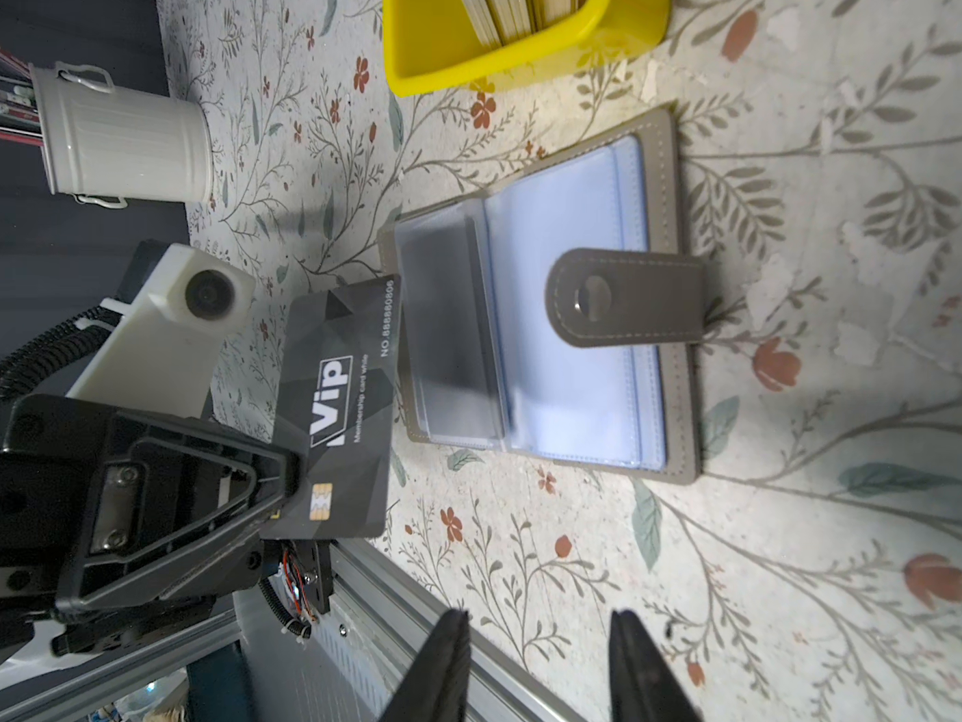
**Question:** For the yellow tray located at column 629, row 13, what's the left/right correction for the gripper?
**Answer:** right: 0.9 inches

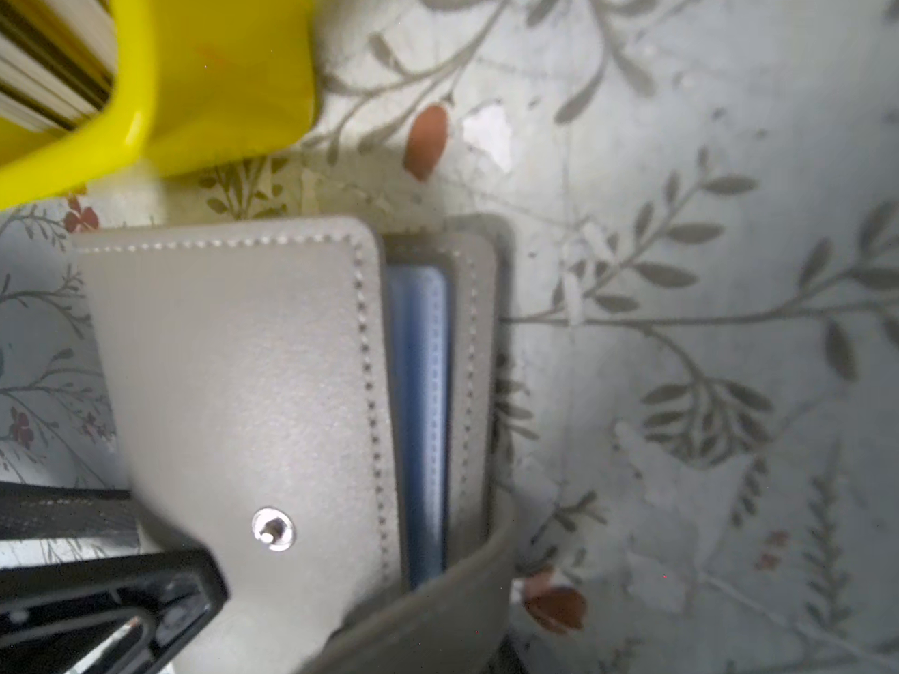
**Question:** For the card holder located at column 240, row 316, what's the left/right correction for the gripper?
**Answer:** left: 1.1 inches

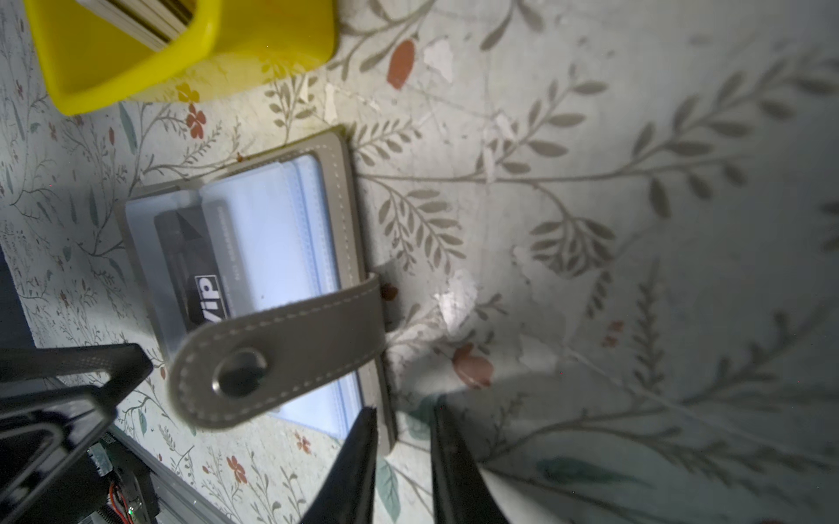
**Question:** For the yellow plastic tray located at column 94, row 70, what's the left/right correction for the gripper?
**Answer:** left: 3.9 inches

